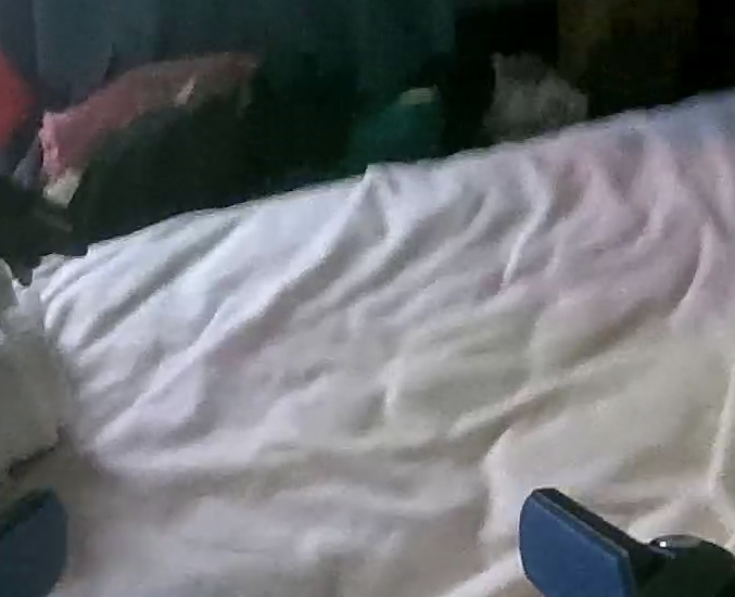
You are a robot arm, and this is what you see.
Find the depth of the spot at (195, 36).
approx. 54.4 inches
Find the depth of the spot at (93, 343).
approx. 16.6 inches
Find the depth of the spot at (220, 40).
approx. 54.9 inches
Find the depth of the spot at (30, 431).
approx. 12.9 inches
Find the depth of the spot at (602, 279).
approx. 15.5 inches
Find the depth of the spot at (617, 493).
approx. 10.1 inches
